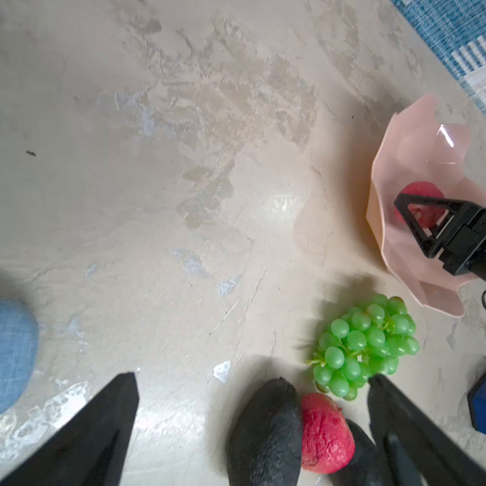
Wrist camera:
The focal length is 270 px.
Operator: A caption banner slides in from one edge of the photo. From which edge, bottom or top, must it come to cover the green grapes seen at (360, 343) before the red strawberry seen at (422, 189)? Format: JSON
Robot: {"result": "bottom"}
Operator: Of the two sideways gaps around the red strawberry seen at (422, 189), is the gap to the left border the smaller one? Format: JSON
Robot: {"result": "no"}
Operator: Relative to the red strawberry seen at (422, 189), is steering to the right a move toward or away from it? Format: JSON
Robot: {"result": "toward"}
